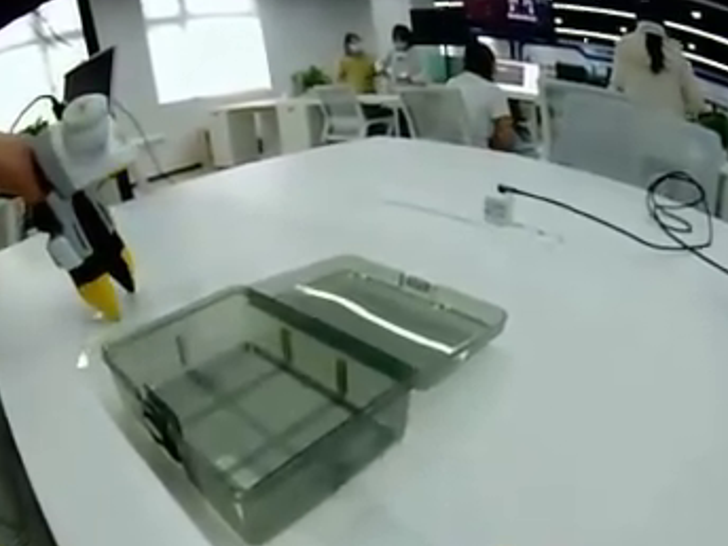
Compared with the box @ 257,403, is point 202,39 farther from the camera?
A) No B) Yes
B
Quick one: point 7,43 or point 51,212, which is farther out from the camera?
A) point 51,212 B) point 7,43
B
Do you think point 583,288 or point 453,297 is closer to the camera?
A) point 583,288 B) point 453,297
B
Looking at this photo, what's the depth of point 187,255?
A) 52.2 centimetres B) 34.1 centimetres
A
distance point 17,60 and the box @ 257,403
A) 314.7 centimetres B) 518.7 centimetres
B
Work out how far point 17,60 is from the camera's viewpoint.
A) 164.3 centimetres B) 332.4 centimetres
B
